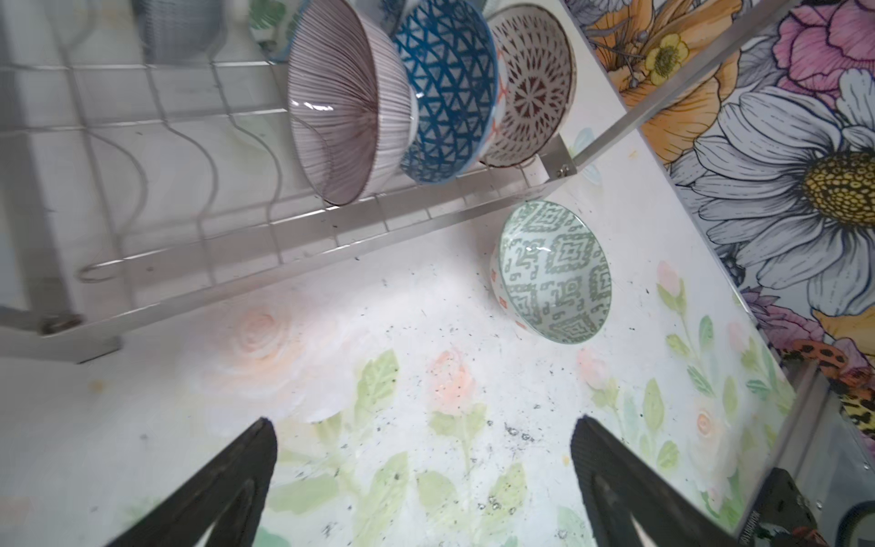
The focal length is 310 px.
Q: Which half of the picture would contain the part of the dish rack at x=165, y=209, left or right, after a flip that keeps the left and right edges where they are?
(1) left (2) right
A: 1
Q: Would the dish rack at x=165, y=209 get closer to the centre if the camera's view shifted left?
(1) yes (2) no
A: 1
